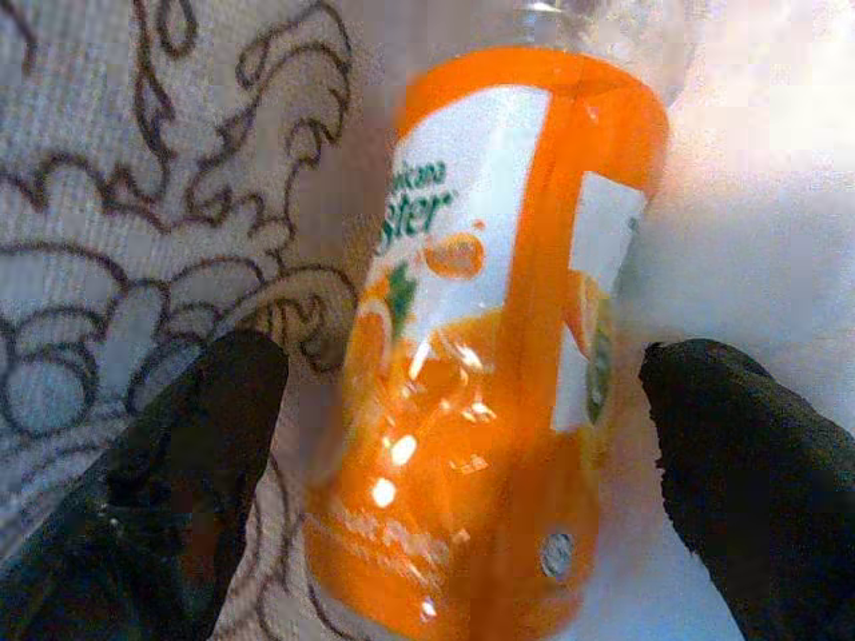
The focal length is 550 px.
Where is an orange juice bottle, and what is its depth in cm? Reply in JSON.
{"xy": [452, 500], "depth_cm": 7.8}
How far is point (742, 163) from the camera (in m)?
0.109
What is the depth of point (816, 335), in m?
0.098
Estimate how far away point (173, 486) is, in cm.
6.5
